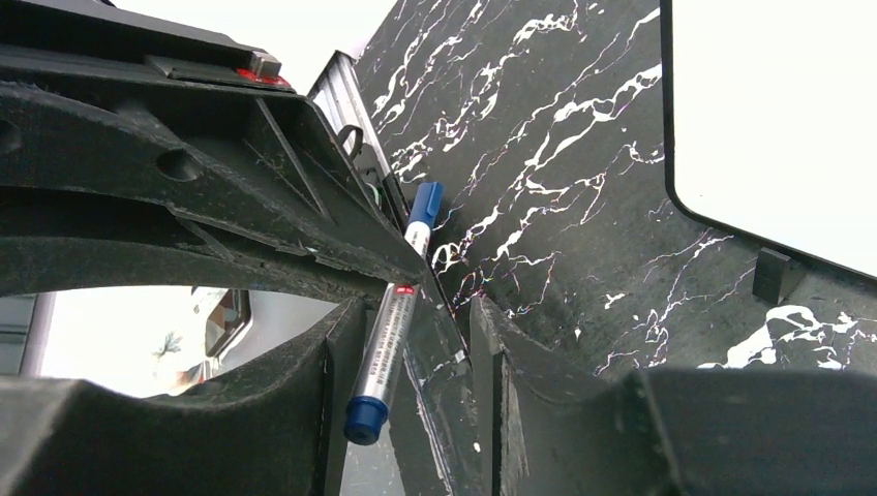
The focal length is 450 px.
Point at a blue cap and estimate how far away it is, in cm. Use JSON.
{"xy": [366, 408], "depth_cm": 11.0}
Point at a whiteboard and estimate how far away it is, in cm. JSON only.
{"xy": [772, 159], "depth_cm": 19.7}
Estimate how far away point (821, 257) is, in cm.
21.0
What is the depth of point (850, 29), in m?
0.148
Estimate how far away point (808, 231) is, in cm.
20.6
